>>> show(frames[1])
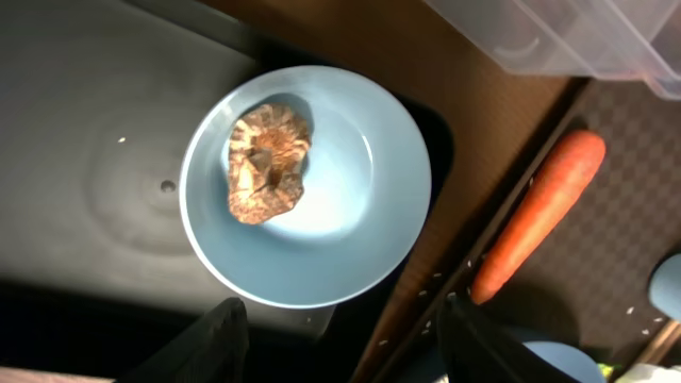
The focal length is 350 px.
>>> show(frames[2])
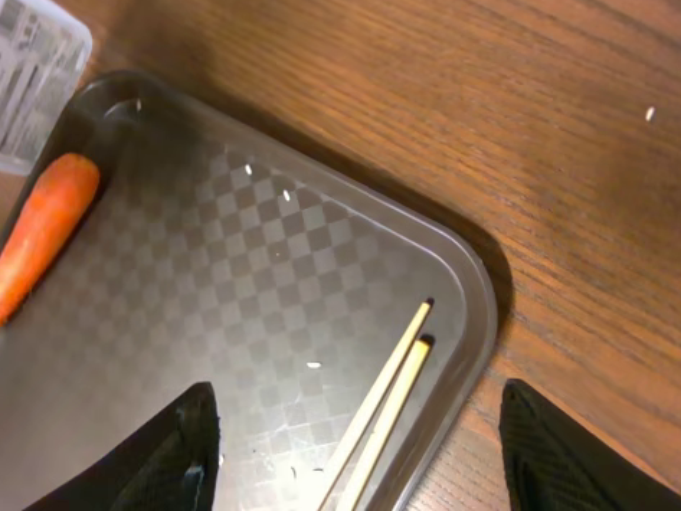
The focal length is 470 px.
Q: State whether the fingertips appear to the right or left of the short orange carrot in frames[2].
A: right
